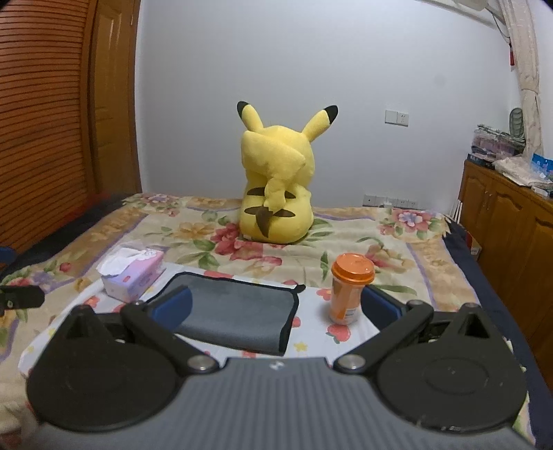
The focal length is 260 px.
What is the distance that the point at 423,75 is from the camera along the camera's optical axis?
50.67 inches

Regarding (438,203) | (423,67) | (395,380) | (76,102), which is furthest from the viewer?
(438,203)

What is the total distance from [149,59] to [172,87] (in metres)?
0.361

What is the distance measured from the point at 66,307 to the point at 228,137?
5.014ft

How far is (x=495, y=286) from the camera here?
3.421ft

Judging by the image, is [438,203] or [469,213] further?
[438,203]

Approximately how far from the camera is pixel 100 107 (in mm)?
1305

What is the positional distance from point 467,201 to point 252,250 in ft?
5.206

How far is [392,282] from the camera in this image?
622 millimetres

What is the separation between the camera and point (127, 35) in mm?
1296

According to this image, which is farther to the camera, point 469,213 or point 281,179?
point 469,213

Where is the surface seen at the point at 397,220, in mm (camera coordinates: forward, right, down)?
(946, 473, -26)

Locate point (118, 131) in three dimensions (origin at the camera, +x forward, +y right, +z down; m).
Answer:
(1.550, -1.204, -0.716)

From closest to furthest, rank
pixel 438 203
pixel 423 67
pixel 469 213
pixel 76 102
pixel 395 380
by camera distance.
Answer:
pixel 395 380, pixel 76 102, pixel 423 67, pixel 469 213, pixel 438 203

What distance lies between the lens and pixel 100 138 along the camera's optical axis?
4.547 feet

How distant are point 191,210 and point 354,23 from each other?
154.6cm

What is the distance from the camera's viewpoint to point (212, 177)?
6.074 ft

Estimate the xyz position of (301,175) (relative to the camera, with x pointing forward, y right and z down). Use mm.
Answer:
(787, 72, -162)

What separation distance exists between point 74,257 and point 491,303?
1240 mm

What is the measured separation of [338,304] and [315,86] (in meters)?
1.470

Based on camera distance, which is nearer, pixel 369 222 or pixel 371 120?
pixel 369 222

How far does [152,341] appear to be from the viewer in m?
0.063

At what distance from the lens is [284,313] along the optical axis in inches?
19.35
